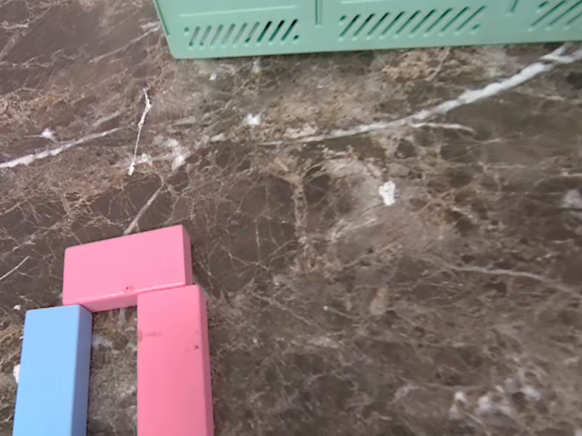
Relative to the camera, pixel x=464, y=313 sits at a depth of 194 millimetres.
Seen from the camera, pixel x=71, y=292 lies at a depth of 189 millimetres.
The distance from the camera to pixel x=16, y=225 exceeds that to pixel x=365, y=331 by 34 millimetres.
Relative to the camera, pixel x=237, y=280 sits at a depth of 204 millimetres.
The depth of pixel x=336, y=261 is 206 millimetres.
